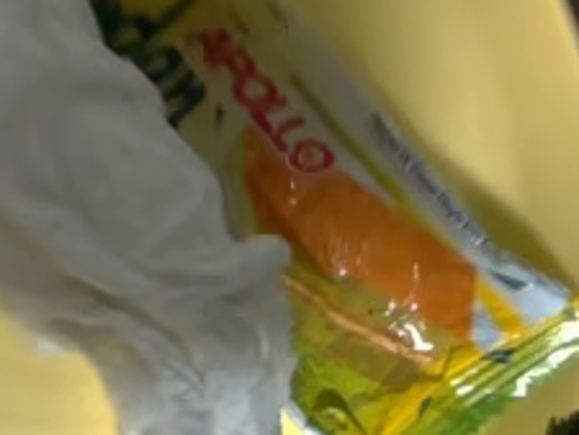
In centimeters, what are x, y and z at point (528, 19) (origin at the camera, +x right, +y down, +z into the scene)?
(4.1, -3.5, 14.8)

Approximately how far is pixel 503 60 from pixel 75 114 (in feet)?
0.268

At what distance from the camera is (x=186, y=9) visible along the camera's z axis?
12.5cm

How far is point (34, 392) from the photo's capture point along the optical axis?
0.138 metres

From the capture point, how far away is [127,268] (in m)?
0.107

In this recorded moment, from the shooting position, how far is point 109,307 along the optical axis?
10.9cm

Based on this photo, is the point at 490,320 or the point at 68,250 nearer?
the point at 68,250

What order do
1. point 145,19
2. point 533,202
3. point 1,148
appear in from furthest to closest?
point 533,202 > point 145,19 > point 1,148

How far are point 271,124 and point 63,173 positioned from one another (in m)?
0.038

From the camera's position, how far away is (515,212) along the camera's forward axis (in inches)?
6.26

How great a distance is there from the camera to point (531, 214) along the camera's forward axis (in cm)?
15.8

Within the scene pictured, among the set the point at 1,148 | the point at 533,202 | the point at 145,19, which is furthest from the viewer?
the point at 533,202

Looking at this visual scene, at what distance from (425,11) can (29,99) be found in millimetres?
78

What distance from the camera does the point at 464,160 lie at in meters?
0.160

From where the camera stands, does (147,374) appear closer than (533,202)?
Yes

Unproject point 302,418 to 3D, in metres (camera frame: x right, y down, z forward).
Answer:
(0.002, 0.033, 0.141)

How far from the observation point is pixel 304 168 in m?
0.134

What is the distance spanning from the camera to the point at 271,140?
5.22 inches

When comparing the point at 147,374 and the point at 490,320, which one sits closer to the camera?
the point at 147,374

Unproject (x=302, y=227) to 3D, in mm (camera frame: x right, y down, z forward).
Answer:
(2, 1, 137)

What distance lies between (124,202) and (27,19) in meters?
0.027

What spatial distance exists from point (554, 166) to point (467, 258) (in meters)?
0.028

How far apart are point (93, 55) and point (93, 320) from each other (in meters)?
0.035
